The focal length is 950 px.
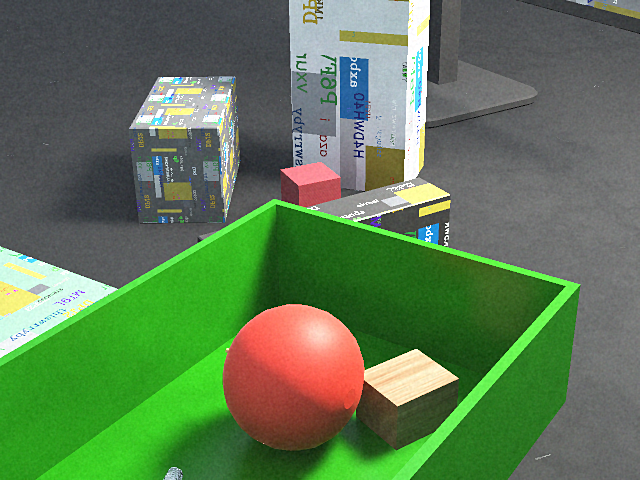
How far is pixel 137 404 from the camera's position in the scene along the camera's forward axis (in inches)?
20.66

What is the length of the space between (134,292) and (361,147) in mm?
319

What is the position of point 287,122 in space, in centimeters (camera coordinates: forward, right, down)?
(94.1, -3.2, -11.7)

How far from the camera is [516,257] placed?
0.68 metres

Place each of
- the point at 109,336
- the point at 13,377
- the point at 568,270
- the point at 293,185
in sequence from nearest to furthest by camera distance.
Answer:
the point at 13,377
the point at 109,336
the point at 568,270
the point at 293,185

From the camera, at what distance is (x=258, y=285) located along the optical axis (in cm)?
59.6

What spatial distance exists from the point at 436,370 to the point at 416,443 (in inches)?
1.56

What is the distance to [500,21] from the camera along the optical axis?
4.229 feet

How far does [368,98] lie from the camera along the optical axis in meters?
0.75

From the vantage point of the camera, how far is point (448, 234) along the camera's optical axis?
0.69m

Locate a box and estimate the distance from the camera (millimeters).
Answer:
[186,150], 711 millimeters

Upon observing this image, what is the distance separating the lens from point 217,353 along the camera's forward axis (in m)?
0.57

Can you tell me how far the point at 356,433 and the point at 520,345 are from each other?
108mm

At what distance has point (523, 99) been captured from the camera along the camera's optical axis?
970 millimetres

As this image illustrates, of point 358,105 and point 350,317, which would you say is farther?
point 358,105

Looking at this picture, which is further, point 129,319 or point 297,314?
point 129,319

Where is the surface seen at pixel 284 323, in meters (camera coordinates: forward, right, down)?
(0.463, -0.017, 0.041)

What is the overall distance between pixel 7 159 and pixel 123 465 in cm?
46.5
